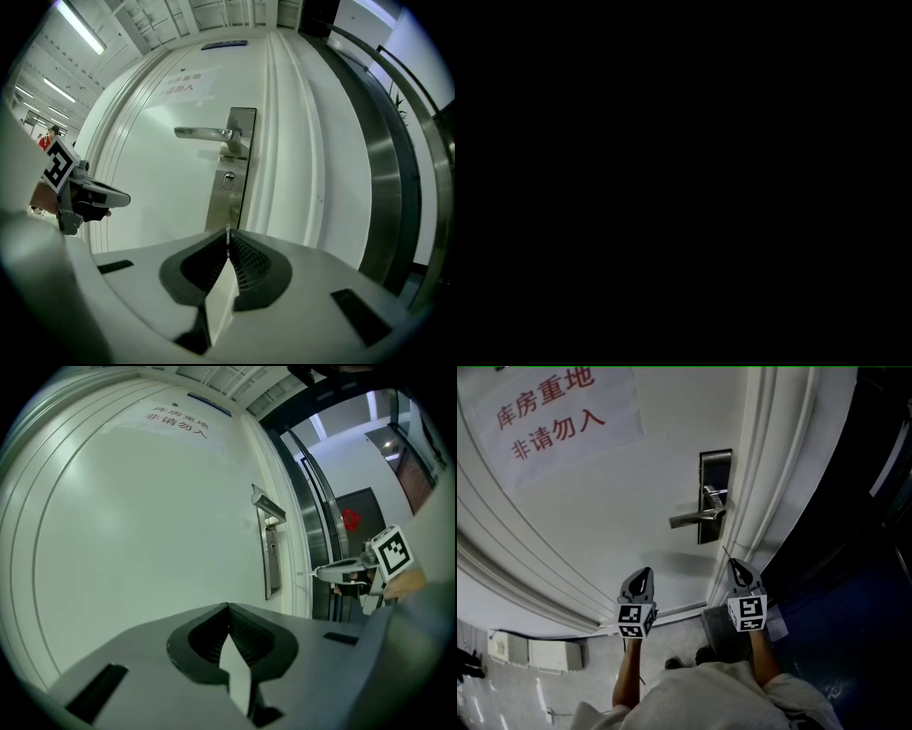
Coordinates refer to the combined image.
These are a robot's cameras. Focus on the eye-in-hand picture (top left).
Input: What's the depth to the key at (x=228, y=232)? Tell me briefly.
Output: It's 100 millimeters away.
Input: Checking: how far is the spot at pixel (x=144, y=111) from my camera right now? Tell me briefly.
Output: It's about 353 millimeters away.
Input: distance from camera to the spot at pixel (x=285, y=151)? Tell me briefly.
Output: About 187 millimeters.
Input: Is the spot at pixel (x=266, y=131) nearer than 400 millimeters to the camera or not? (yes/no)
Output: yes
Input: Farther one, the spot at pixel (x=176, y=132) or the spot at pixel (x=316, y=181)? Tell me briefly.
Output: The spot at pixel (x=176, y=132) is deeper.
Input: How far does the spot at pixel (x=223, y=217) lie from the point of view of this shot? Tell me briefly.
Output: Depth: 214 millimeters.
